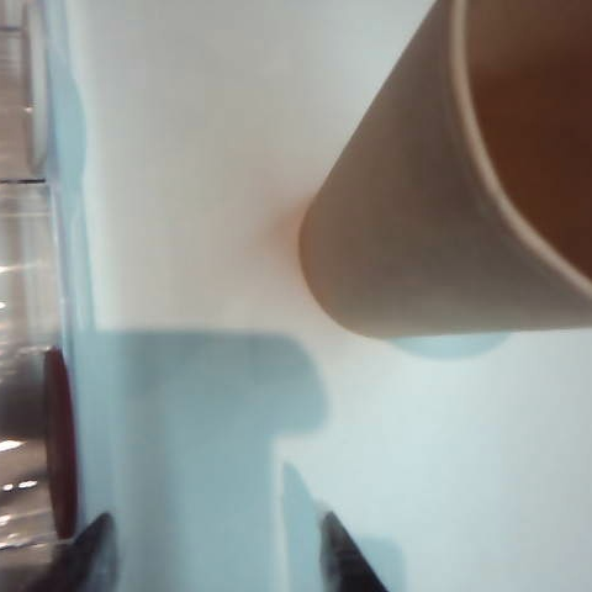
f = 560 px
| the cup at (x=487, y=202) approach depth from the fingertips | 0.009 m. |
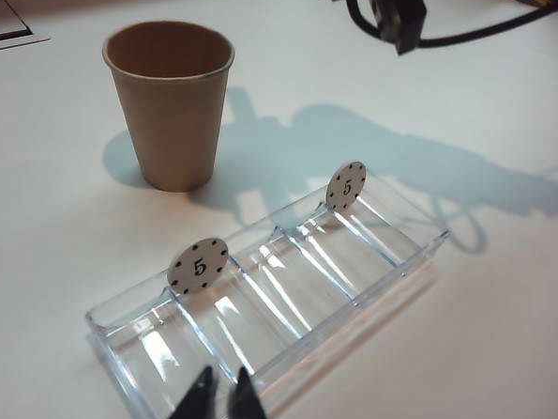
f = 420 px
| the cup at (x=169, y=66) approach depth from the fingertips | 0.228 m. |
